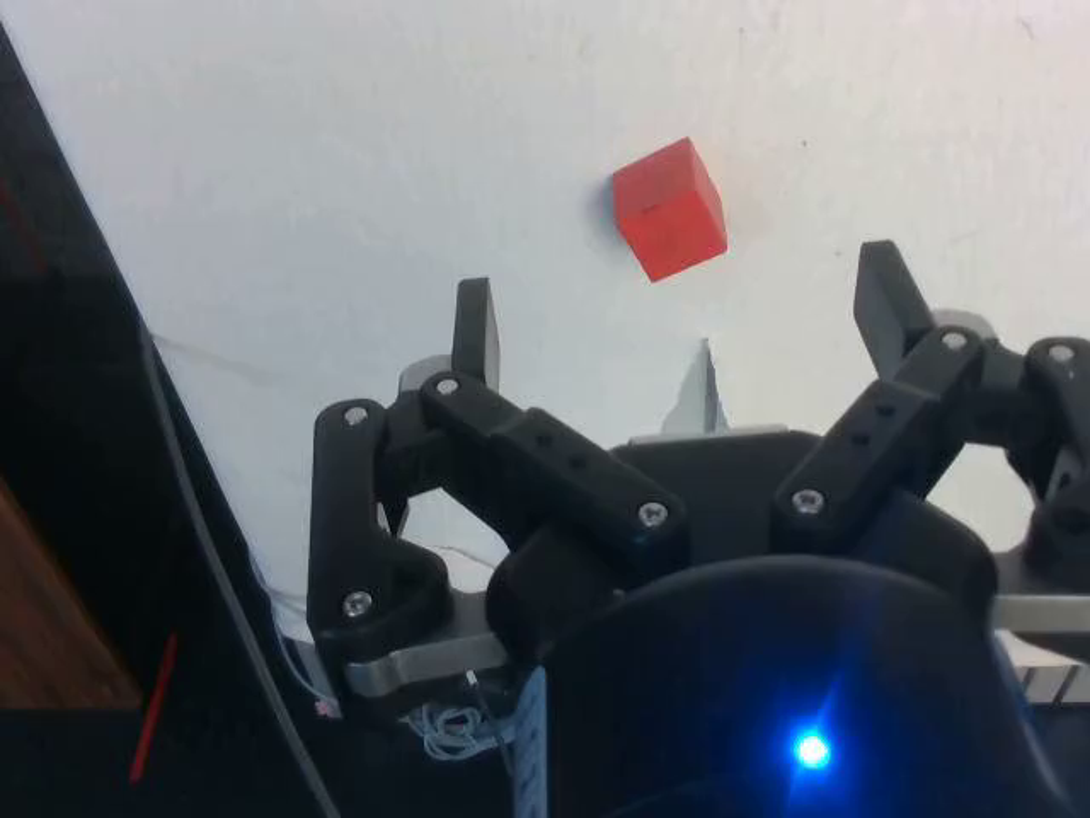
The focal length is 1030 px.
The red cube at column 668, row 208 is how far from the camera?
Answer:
It's roughly 562 millimeters from the lens.
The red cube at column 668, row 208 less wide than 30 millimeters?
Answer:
no
